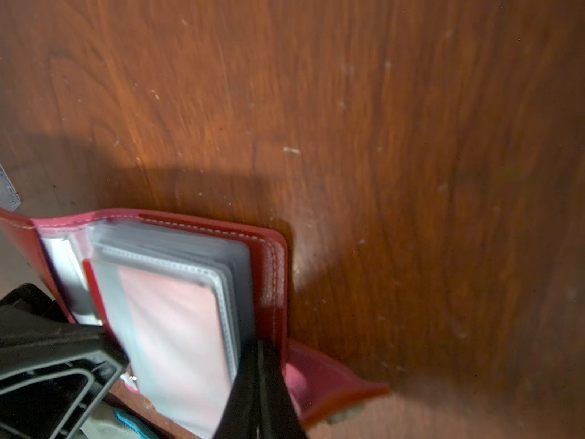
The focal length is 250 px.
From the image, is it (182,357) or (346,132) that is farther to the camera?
(182,357)

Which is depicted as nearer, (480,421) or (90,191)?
(480,421)

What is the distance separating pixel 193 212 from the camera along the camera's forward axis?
0.090 meters

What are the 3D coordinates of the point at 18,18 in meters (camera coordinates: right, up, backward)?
(-0.117, 0.081, -0.087)

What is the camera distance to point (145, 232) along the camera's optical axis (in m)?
0.080

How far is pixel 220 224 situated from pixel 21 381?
9.8 centimetres

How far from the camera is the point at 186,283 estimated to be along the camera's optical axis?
0.069m

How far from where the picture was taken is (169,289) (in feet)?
0.237

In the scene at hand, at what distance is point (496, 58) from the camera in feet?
0.159

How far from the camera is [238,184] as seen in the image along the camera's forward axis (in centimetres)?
7.7

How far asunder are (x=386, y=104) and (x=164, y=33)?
66mm

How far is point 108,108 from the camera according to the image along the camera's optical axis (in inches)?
3.42

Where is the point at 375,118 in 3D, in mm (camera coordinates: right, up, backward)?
(18, 21, -58)

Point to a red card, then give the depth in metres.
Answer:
(179, 334), 0.079 metres

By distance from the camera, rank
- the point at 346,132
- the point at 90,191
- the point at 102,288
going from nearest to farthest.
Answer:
the point at 346,132 < the point at 102,288 < the point at 90,191

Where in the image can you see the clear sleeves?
(168, 262)

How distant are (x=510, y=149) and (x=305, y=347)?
77 millimetres

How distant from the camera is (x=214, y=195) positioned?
0.083 meters
